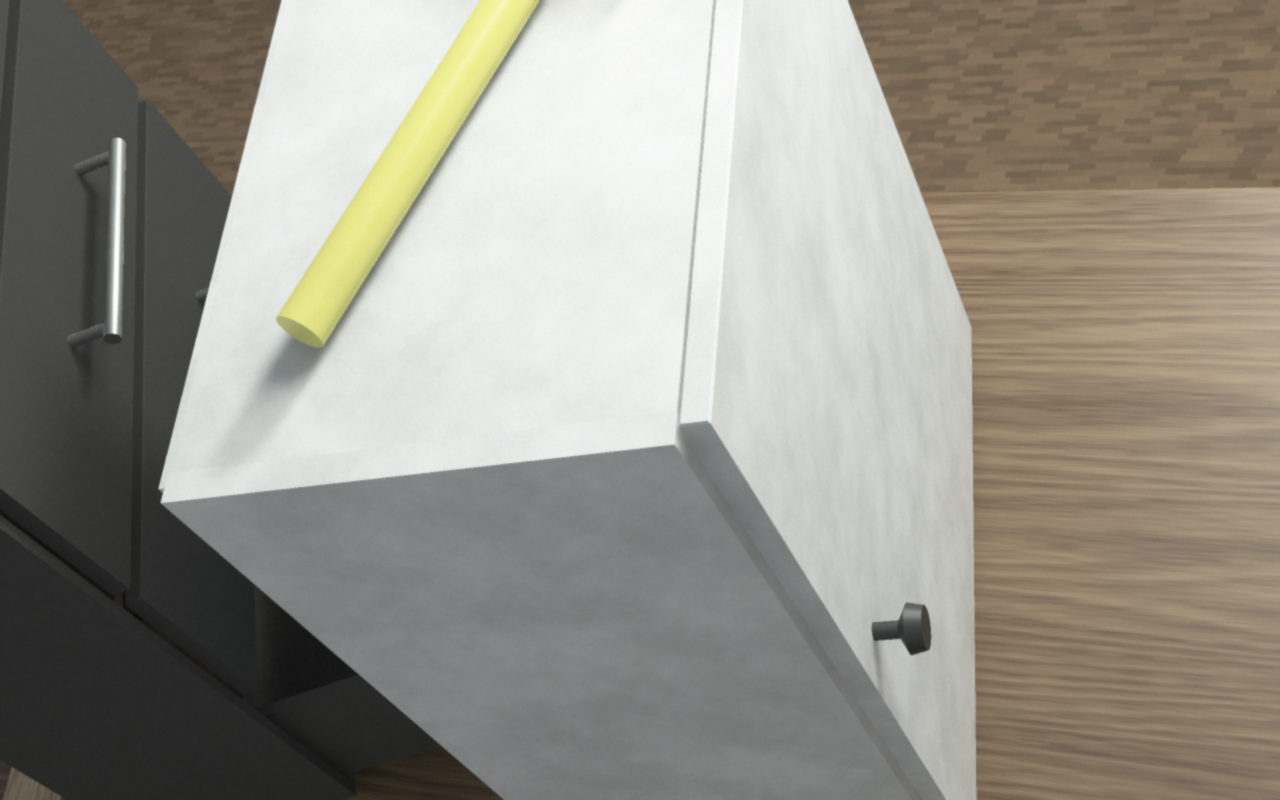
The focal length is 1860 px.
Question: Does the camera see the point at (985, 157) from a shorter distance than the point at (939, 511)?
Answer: No.

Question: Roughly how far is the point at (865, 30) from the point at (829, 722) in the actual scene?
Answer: 203 centimetres.

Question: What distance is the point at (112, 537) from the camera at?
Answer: 112 centimetres.

